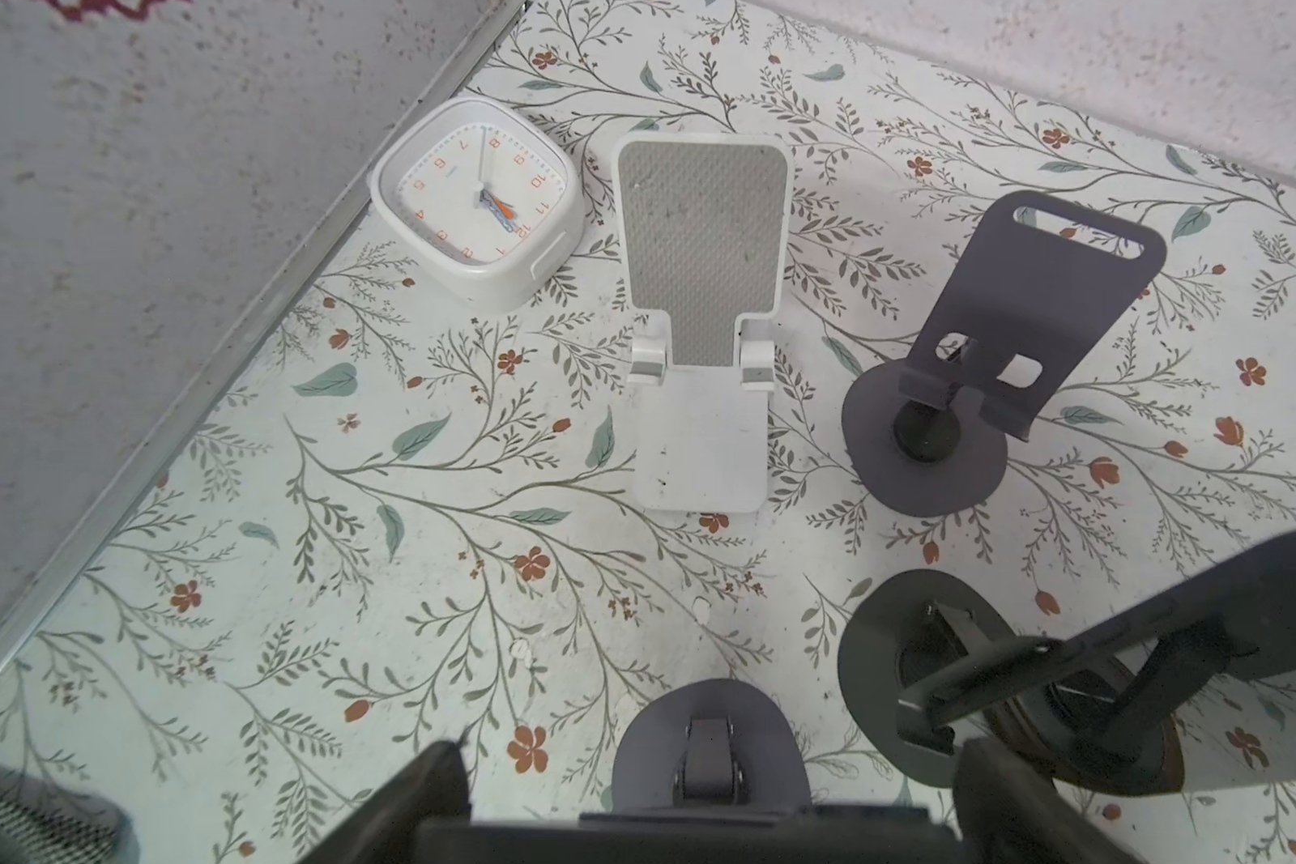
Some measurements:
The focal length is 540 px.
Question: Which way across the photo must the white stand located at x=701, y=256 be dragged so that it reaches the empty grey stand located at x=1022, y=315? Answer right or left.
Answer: right

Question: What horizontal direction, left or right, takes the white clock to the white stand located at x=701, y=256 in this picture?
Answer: right

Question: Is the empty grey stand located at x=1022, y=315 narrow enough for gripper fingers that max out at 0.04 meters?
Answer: Nope.

